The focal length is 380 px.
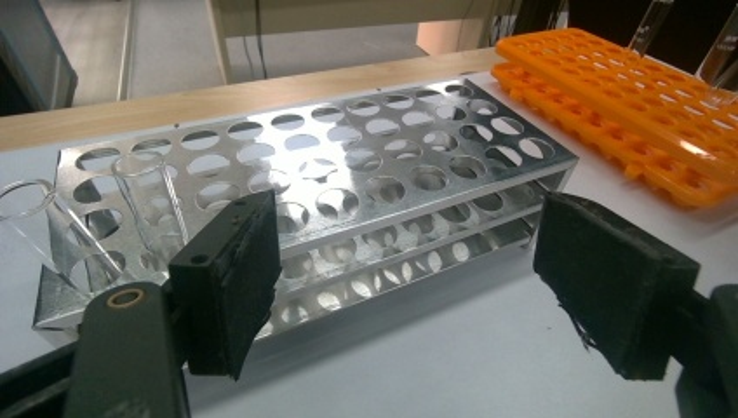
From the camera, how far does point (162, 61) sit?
1.99m

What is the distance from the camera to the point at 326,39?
225.9 centimetres

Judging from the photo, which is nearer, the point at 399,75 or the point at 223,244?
the point at 223,244

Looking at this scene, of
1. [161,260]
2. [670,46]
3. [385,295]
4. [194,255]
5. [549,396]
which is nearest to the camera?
[194,255]

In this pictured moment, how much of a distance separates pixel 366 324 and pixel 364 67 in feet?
1.23

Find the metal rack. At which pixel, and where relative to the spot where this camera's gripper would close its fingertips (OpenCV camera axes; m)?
(333, 175), offset (-0.026, -0.018, 0.067)

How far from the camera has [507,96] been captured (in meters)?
0.40

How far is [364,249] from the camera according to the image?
183mm

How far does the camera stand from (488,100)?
0.24m

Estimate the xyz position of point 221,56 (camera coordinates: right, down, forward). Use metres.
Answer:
(-0.571, -0.594, 1.464)

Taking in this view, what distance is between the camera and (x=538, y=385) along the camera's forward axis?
18.7 cm

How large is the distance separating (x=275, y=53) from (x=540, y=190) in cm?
213.8

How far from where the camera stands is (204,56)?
2.05 meters

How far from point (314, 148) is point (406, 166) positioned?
0.05 m

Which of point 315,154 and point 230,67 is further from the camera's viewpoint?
point 230,67

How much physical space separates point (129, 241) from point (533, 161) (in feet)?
0.62

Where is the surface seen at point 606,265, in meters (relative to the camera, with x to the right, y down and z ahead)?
(0.049, 0.012, 0.077)

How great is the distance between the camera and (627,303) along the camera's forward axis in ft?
0.23
